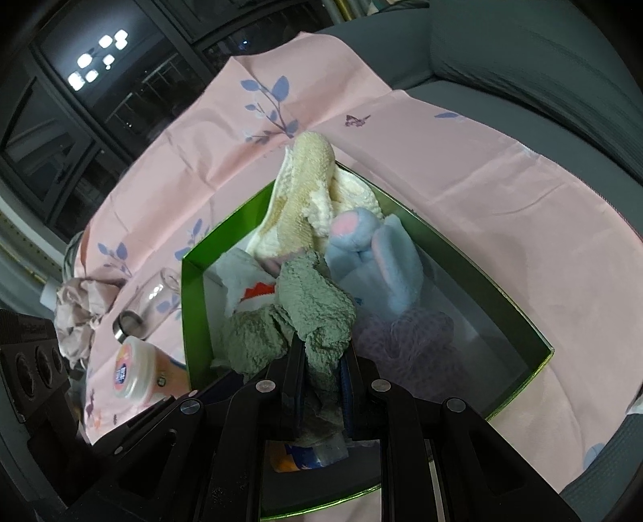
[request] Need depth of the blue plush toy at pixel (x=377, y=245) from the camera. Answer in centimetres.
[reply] approx. 14.6 cm
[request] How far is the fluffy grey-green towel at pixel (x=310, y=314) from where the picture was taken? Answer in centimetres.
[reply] approx. 10.8 cm
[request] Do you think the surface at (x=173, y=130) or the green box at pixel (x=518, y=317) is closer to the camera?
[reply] the green box at pixel (x=518, y=317)
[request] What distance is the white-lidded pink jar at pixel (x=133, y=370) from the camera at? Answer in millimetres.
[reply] approx. 156 mm
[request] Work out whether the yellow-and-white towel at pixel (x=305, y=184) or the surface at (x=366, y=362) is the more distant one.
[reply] the yellow-and-white towel at pixel (x=305, y=184)
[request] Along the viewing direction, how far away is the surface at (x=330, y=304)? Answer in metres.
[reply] approx. 0.109 m
